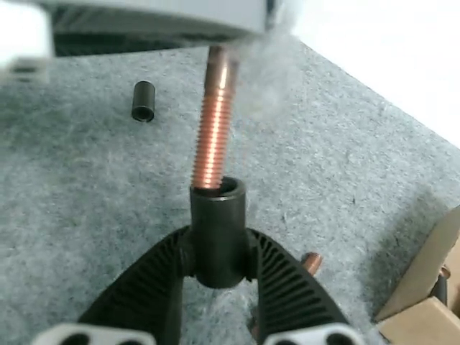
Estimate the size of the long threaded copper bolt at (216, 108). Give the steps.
True size ≈ 4.7 cm
Opposite edges: (206, 188), (224, 47)
Size in pixels = √((224 − 206)² + (188 − 47)²) = 142 px
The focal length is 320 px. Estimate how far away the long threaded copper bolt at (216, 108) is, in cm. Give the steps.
Depth = focal length × true size ÷ size in pixels = 320 × 4.7 ÷ 142 = 10.6 cm
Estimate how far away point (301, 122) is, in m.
0.335
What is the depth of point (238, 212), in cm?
11.1
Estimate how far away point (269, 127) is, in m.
0.312
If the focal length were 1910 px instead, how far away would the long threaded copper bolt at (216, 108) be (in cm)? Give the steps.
Depth = focal length × true size ÷ size in pixels = 1910 × 4.7 ÷ 142 = 63.2 cm
